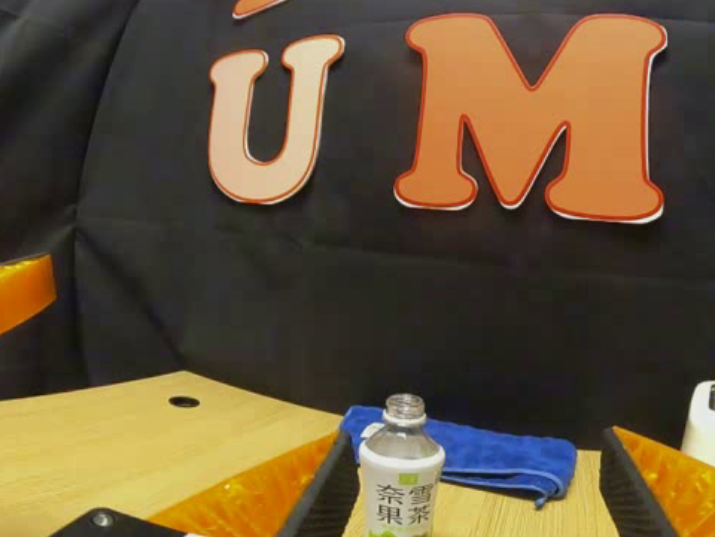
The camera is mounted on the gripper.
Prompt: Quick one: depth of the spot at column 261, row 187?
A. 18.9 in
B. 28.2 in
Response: B.

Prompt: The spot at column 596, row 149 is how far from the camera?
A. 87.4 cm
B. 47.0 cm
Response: B.

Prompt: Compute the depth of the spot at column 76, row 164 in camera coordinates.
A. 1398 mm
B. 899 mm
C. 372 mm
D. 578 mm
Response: B.

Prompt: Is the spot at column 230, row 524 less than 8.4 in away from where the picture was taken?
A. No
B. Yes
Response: B.

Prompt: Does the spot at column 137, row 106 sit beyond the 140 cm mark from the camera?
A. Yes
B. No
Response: B.

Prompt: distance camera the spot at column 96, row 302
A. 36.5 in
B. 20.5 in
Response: A.

